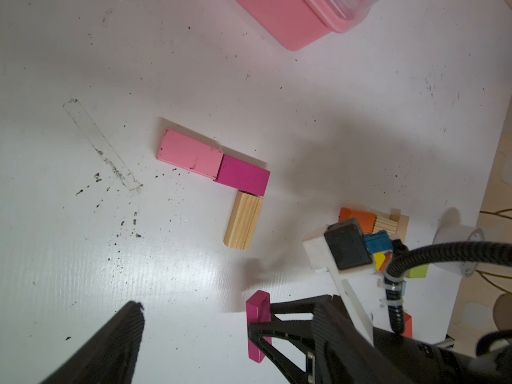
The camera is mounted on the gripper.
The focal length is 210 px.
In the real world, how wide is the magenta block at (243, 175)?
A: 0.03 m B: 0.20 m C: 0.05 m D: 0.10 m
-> A
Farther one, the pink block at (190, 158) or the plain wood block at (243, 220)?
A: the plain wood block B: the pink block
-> A
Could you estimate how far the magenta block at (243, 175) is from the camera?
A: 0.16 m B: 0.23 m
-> B
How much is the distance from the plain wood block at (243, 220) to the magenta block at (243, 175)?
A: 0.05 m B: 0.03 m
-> A
